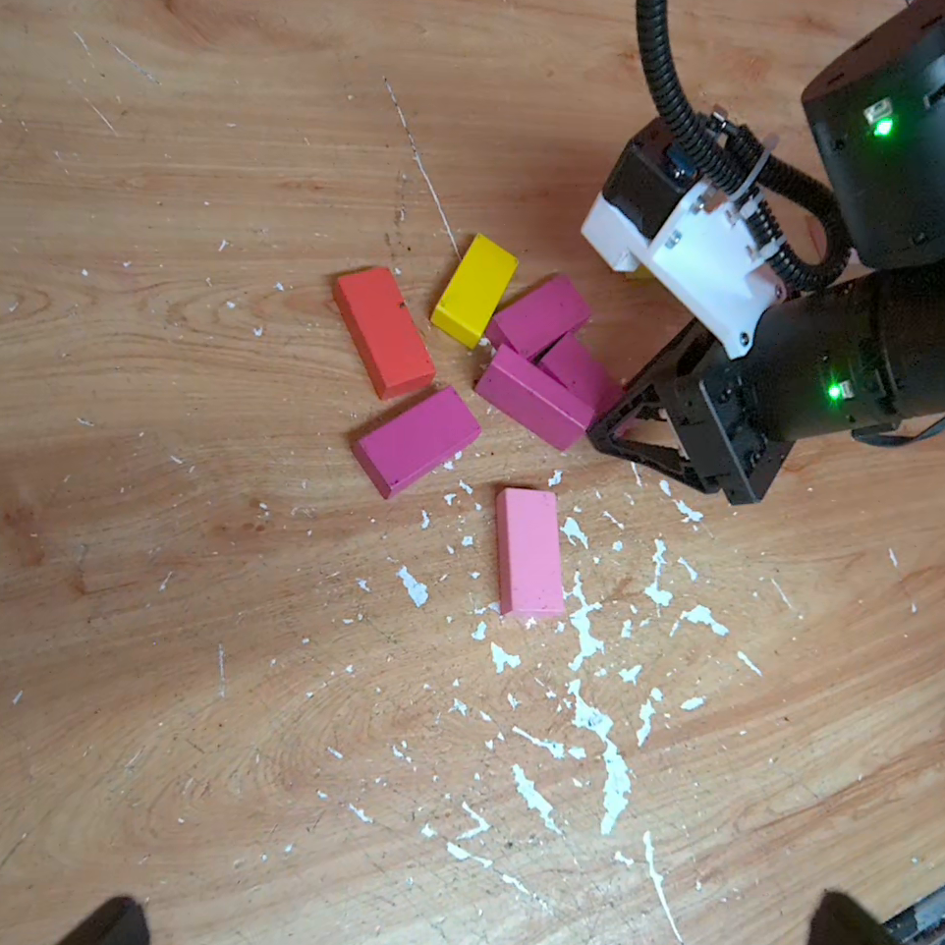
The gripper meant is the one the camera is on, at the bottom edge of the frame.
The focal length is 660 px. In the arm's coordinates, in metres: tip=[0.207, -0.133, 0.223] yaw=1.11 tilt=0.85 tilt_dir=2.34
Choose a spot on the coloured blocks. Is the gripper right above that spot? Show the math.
Coloured blocks: pixel (534, 399)
Going straight down, the gripper lands at: (305, 835)
Error right in the image ≈ 0.098 m
Error up in the image ≈ 0.197 m
Image right, in the arm's axes = (cos(yaw), sin(yaw)) = (cos(1.11), sin(1.11)) = (0.445, 0.896)
Image up, in the arm's axes = (-sin(yaw), cos(yaw)) = (-0.896, 0.445)
Move = error right × image right + error up × image up = 0.098 × (0.445, 0.896) + 0.197 × (-0.896, 0.445) = (-0.133, 0.175) m
Goal = tip + move = (0.207, -0.133) + (-0.133, 0.175) = (0.074, 0.042) m
Distance to move = √((-0.133)² + 0.175²) = 0.220 m
Lined up (within 0.02 m)? 0.220 ≥ 0.02, so no
